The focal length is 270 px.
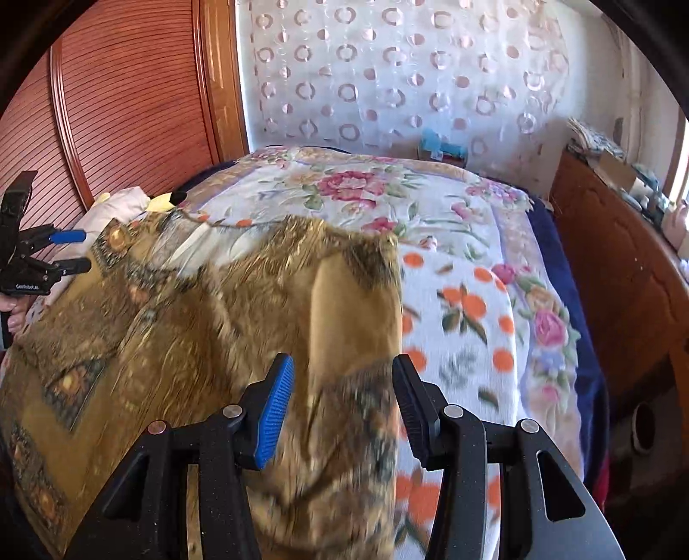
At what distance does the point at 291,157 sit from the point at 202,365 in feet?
3.718

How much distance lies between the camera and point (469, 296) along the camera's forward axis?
8.93 inches

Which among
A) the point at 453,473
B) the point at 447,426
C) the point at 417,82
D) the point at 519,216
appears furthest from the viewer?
the point at 417,82

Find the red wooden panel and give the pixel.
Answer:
(128, 94)

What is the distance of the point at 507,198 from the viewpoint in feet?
3.026

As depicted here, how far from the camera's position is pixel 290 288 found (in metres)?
0.225

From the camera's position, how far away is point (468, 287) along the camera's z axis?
23.4 cm

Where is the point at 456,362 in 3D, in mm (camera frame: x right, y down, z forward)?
(85, 51, 184)

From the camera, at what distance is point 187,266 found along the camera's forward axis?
256 millimetres

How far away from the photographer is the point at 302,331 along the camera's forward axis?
194mm

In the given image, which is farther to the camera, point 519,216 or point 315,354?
point 519,216

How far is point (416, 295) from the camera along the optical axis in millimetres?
228

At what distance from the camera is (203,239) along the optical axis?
28.7 centimetres

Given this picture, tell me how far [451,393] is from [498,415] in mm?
41

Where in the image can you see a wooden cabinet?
(619,267)

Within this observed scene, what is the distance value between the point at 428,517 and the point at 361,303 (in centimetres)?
16.5

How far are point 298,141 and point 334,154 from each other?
850mm

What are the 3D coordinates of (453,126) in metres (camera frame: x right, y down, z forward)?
(0.737, -1.118, 1.414)

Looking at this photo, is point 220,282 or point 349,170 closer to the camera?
point 220,282
